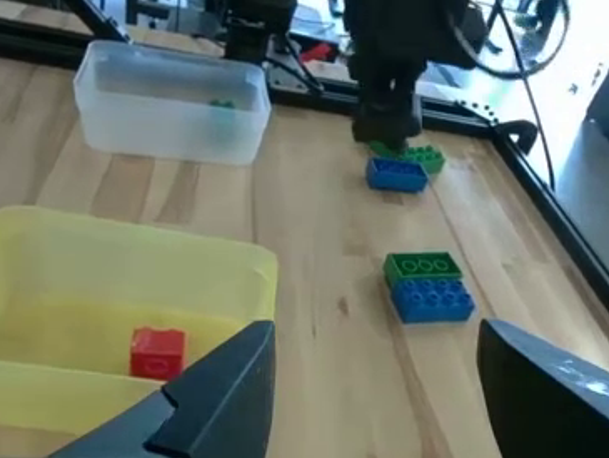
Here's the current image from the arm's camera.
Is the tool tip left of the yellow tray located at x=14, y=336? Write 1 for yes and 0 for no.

0

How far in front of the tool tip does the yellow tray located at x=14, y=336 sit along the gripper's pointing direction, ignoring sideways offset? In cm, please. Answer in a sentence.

Only counting the approach direction, the yellow tray located at x=14, y=336 is forward of the fingertip plane by 21.6 cm.

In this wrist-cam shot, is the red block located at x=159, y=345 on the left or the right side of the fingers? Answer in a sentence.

Horizontally, the red block located at x=159, y=345 is offset from the gripper to the left.

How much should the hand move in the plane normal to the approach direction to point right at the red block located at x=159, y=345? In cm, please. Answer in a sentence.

To line the gripper up with the red block located at x=159, y=345 in its own frame, it should move 12.2 cm to the left and 11.3 cm down.

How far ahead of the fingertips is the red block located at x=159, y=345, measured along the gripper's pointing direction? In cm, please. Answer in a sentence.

Along the tool axis, the red block located at x=159, y=345 sits beyond the tool tip by 20.1 cm.

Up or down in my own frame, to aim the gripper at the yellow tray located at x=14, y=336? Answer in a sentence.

In the end effector's frame, the vertical direction toward the yellow tray located at x=14, y=336 is down.

